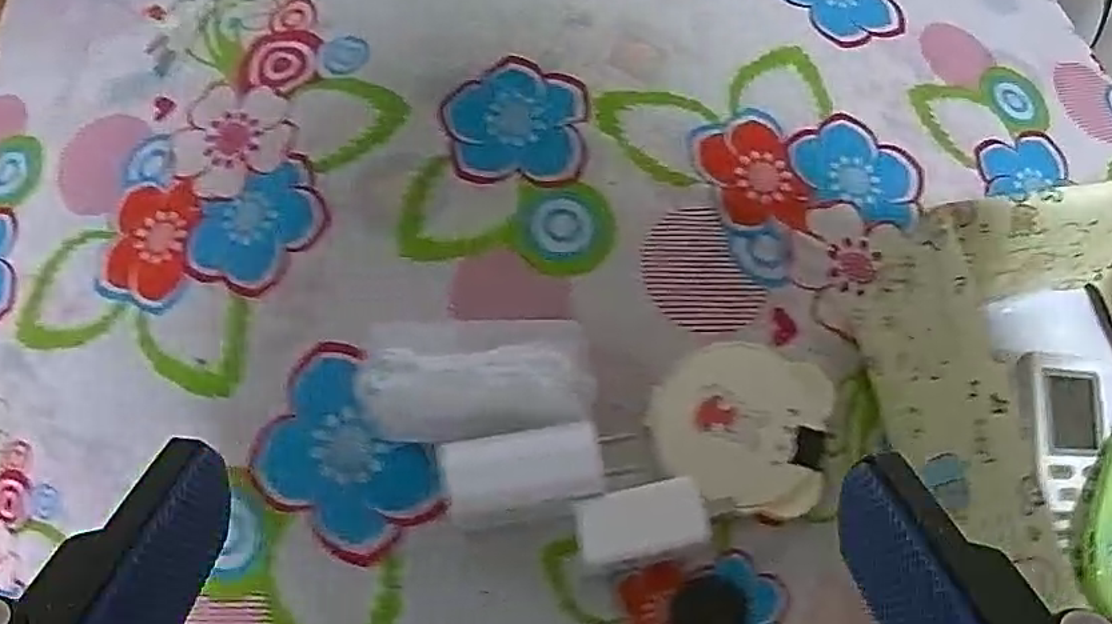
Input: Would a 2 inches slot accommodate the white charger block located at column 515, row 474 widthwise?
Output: yes
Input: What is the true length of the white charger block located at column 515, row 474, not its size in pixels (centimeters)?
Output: 5.6 centimeters
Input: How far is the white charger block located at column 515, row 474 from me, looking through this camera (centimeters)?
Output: 28.0 centimeters
